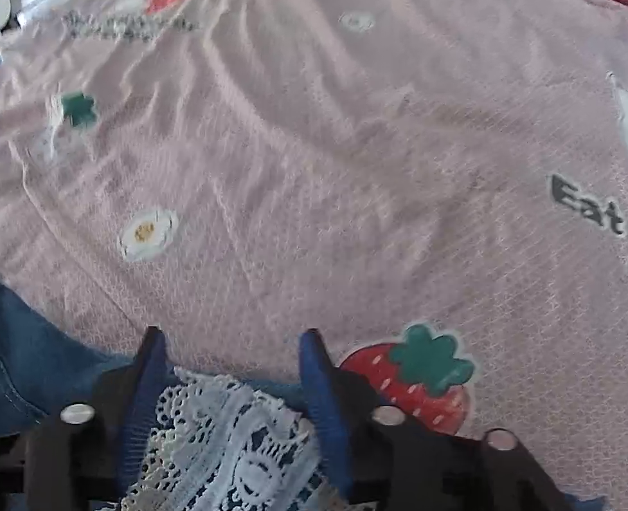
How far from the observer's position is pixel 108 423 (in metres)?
0.07

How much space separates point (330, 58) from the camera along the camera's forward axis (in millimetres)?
268

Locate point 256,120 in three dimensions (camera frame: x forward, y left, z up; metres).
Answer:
(0.235, 0.034, 0.085)

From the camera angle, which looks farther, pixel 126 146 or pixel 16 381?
pixel 126 146

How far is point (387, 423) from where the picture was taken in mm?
79

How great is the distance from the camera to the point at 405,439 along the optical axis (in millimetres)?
74

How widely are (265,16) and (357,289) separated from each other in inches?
10.87

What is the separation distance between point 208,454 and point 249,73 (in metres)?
0.25

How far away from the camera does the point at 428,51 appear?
26.6cm

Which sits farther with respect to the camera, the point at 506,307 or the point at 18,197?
the point at 18,197

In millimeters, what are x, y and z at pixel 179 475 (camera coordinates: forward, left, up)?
(107, 40, -72)

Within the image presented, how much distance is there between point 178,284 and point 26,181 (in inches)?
6.78

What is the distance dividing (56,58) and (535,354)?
49.7 cm

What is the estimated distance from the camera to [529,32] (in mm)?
268

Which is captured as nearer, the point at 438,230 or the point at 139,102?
the point at 438,230

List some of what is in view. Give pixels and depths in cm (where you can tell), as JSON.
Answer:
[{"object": "lace", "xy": [230, 468]}, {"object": "bedspread", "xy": [300, 127], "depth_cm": 22.9}]

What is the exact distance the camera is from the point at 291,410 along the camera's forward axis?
124mm

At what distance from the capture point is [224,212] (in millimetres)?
204
